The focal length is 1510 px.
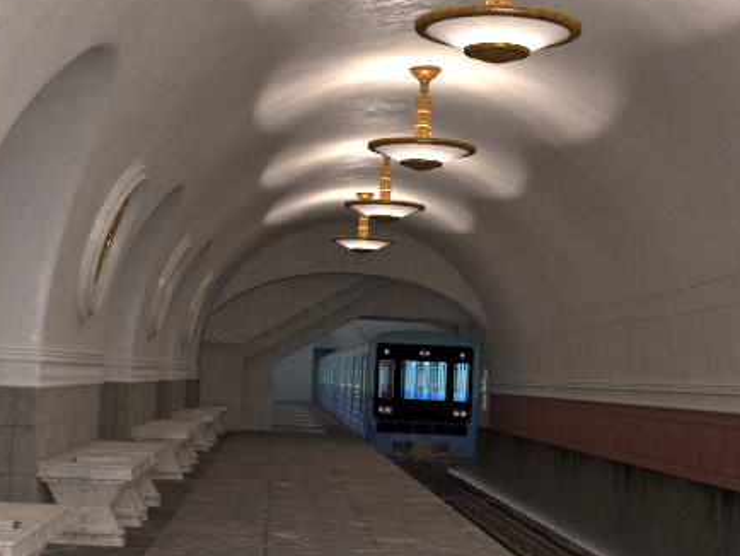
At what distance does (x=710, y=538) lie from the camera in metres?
14.5

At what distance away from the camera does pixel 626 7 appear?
34.9 ft

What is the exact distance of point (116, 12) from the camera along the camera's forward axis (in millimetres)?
7666

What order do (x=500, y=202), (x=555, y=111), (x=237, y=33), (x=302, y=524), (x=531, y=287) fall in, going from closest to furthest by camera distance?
(x=237, y=33) < (x=302, y=524) < (x=555, y=111) < (x=500, y=202) < (x=531, y=287)

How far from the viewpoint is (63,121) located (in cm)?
902

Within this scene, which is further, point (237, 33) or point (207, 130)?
point (207, 130)

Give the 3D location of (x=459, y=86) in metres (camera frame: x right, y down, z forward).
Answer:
(0.87, -1.86, 14.65)

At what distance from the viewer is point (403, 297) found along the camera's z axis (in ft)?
101

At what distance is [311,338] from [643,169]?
1710 cm

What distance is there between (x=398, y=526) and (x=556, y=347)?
10620mm

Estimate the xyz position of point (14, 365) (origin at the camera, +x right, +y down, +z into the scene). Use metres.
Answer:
(-2.23, 0.55, 9.45)

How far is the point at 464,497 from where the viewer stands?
27.0 m

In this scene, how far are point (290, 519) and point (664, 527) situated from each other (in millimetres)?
5791

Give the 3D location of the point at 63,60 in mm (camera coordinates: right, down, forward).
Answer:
(-1497, -1064, 7344)

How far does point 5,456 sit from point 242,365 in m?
20.2

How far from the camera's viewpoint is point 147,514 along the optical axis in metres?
11.7

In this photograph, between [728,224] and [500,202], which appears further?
[500,202]

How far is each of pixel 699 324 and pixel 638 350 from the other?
8.55ft

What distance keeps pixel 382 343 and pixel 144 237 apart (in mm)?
14566

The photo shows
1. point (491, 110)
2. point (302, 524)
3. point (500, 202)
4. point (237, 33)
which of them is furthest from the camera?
point (500, 202)

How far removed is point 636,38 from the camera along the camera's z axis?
11.2 m

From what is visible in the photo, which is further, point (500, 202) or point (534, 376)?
point (534, 376)

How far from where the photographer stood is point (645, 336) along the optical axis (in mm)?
16762
